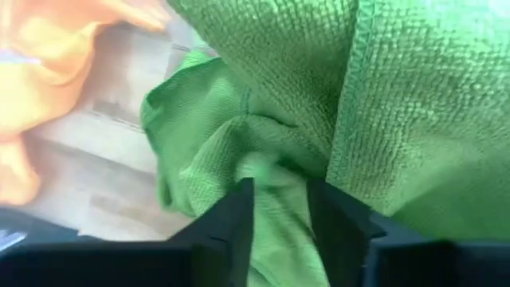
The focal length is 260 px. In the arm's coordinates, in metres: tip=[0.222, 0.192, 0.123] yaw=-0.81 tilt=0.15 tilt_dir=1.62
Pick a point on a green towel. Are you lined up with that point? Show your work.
Green towel: pixel (351, 92)
Where the gripper would land: (285, 177)
Gap right in the picture ≈ 0.020 m
Gap up in the picture ≈ 0.040 m
Picture right, in the arm's axes = (cos(yaw), sin(yaw)) = (cos(-0.81), sin(-0.81)) = (0.689, -0.724)
Picture up, in the arm's axes = (-sin(yaw), cos(yaw)) = (0.724, 0.689)
Move = gap right · picture right + gap up · picture up = 0.020 · (0.689, -0.724) + 0.040 · (0.724, 0.689) = (0.043, 0.013) m
Goal = tip + move = (0.222, 0.192) + (0.043, 0.013) = (0.265, 0.205) m
Distance to move = √(0.043² + 0.013²) = 0.045 m
Lined up (within 0.02 m)? 0.045 ≥ 0.02, so no
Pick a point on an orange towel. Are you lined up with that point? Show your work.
Orange towel: pixel (56, 26)
Where the gripper would land: (285, 177)
Gap right in the picture ≈ -0.214 m
Gap up in the picture ≈ 0.089 m
Picture right, in the arm's axes = (cos(yaw), sin(yaw)) = (cos(-0.81), sin(-0.81)) = (0.689, -0.724)
Picture up, in the arm's axes = (-sin(yaw), cos(yaw)) = (0.724, 0.689)
Move = gap right · picture right + gap up · picture up = -0.214 · (0.689, -0.724) + 0.089 · (0.724, 0.689) = (-0.083, 0.216) m
Goal = tip + move = (0.222, 0.192) + (-0.083, 0.216) = (0.139, 0.408) m
Distance to move = √((-0.083)² + 0.216²) = 0.231 m
Lined up (within 0.02 m)? 0.231 ≥ 0.02, so no
